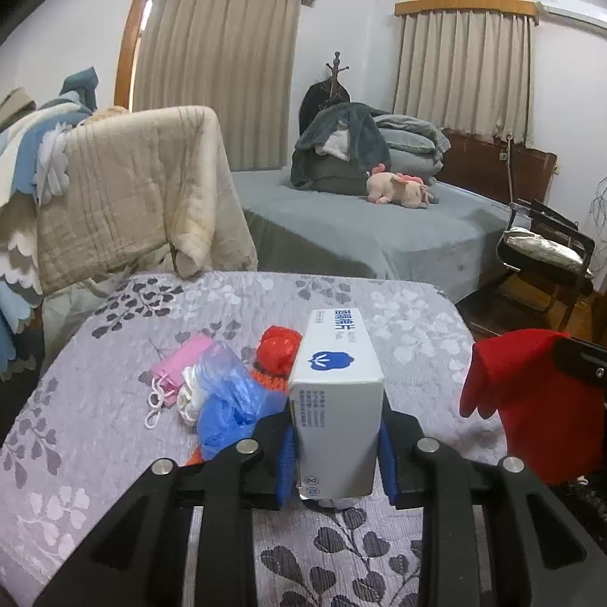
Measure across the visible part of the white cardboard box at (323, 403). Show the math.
Physical size ≈ 2.9 cm
Edges: (291, 405), (382, 402)
Size in pixels = √((382 − 291)² + (405 − 402)²) = 91 px
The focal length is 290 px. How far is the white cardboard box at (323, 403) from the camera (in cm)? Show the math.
Distance from the camera = focal length × physical size / size in pixels = 290 × 2.9 / 91 = 9.2 cm
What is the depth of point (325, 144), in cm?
123.6
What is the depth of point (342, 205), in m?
1.086
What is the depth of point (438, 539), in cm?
4.2
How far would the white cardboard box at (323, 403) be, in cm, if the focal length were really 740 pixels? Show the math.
Distance from the camera = focal length × physical size / size in pixels = 740 × 2.9 / 91 = 23.6 cm
